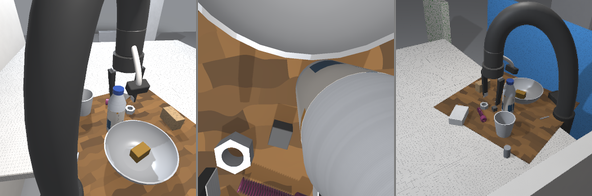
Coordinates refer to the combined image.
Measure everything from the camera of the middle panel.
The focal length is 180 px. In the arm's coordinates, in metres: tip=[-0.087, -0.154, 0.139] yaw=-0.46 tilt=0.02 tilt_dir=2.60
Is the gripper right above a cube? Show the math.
Cube: at (280, 134)
Going straight down, the gripper lands at: (273, 141)
Offset right in the picture ~ 0.009 m
Offset up in the picture ~ 0.017 m
Picture right, in the arm's axes = (cos(yaw), sin(yaw)) = (cos(-0.46), sin(-0.46)) = (0.896, -0.444)
Picture up, in the arm's axes = (-sin(yaw), cos(yaw)) = (0.444, 0.896)
Move = offset right * picture right + offset up * picture up = 0.009 * (0.896, -0.444) + 0.017 * (0.444, 0.896) = (0.016, 0.011) m
New position = tip + move = (-0.087, -0.154) + (0.016, 0.011) = (-0.071, -0.143) m
Distance to move = sqrt(0.016**2 + 0.011**2) = 0.019 m
Lined up (within 0.02 m)? 0.019 < 0.02, so yes
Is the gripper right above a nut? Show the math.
Nut: at (231, 160)
Going straight down, the gripper lands at: (273, 141)
Offset right in the picture ~ -0.041 m
Offset up in the picture ~ -0.016 m
Picture right, in the arm's axes = (cos(yaw), sin(yaw)) = (cos(-0.46), sin(-0.46)) = (0.896, -0.444)
Picture up, in the arm's axes = (-sin(yaw), cos(yaw)) = (0.444, 0.896)
Move = offset right * picture right + offset up * picture up = -0.041 * (0.896, -0.444) + (-0.016) * (0.444, 0.896) = (-0.044, 0.004) m
New position = tip + move = (-0.087, -0.154) + (-0.044, 0.004) = (-0.131, -0.150) m
Distance to move = sqrt((-0.044)**2 + 0.004**2) = 0.044 m
Lined up (within 0.02 m)? 0.044 >= 0.02, so no
